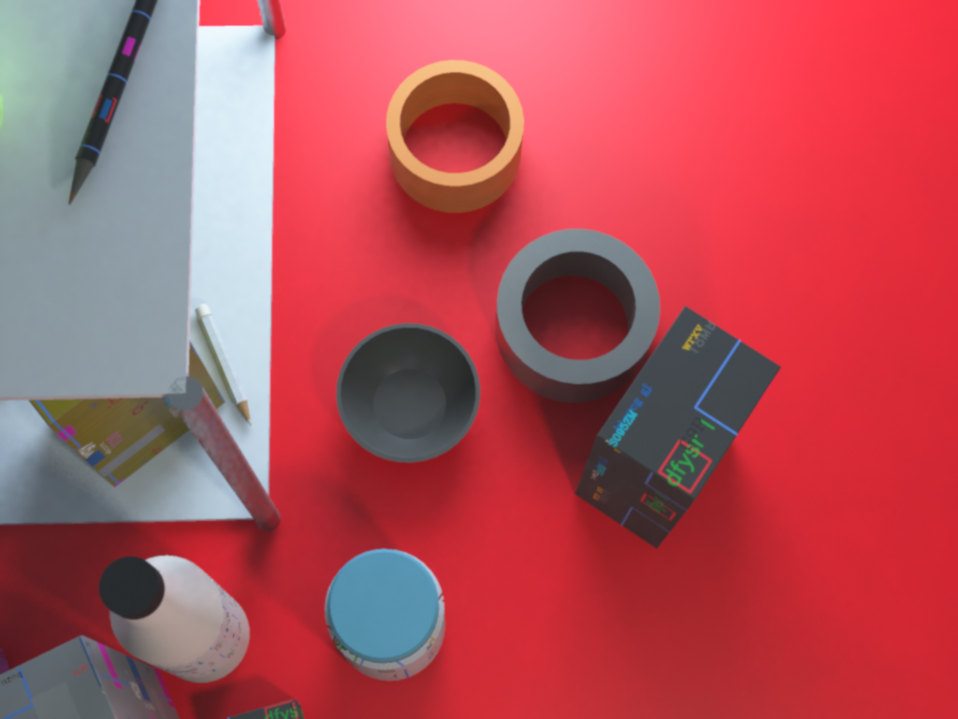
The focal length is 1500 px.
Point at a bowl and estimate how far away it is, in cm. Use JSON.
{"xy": [408, 392], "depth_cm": 102.1}
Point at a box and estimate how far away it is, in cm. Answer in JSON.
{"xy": [674, 426], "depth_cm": 84.9}
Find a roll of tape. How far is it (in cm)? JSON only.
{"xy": [447, 91], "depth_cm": 106.8}
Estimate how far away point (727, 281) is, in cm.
105.1
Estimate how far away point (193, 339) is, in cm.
102.8
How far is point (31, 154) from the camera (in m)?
0.73
